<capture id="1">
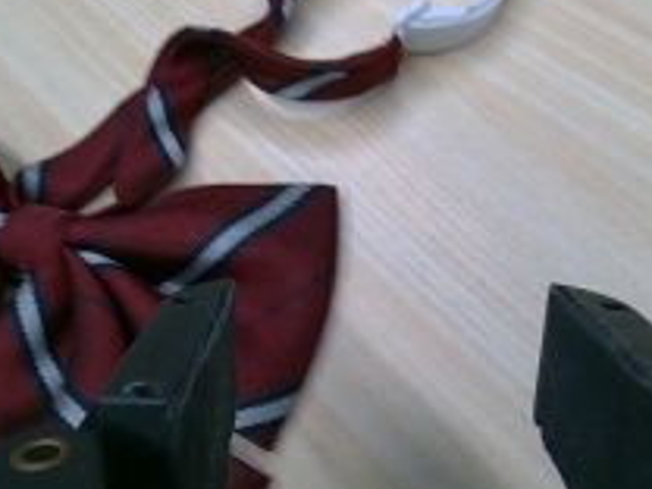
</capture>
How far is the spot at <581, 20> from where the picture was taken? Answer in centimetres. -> 17.5 cm
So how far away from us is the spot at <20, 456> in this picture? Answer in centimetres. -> 6.4 cm
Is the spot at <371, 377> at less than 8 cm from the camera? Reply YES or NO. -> NO
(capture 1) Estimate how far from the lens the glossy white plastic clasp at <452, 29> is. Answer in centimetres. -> 16.7 cm
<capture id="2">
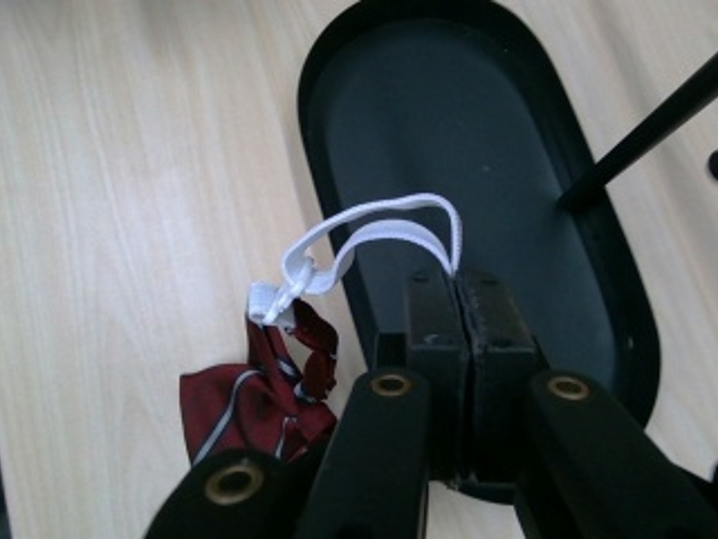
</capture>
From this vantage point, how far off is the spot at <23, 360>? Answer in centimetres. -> 28.3 cm
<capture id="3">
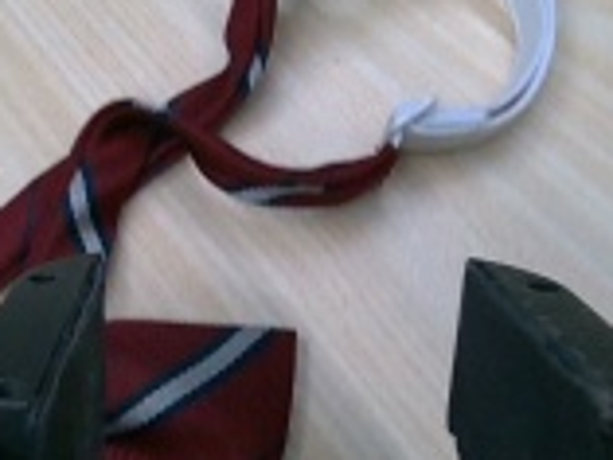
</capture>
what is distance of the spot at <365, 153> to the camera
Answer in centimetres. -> 17.3 cm
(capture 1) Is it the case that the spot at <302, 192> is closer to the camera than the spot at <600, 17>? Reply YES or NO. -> YES
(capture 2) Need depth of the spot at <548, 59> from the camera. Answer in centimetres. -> 28.1 cm
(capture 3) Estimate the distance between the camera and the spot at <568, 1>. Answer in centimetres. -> 18.7 cm
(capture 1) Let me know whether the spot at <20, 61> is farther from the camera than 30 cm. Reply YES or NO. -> NO
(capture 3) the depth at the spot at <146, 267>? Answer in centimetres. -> 16.3 cm
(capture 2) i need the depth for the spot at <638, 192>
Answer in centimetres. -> 29.6 cm
